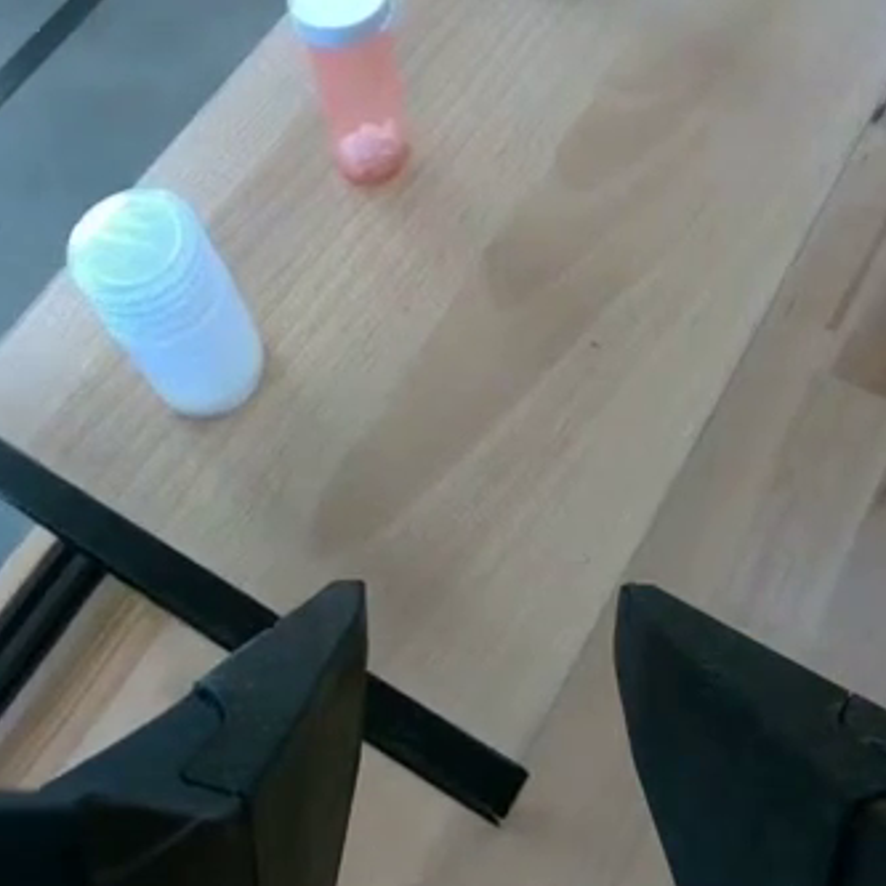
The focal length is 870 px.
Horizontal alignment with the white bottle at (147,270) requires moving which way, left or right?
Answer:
Left.
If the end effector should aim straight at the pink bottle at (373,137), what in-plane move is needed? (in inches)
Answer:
Left by 1.1 inches, up by 2.5 inches.
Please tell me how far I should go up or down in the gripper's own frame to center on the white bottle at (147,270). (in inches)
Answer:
Up by 1.3 inches.
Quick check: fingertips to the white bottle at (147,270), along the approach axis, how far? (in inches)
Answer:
4.2 inches.
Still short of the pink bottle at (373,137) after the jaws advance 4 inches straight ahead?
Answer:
Yes.
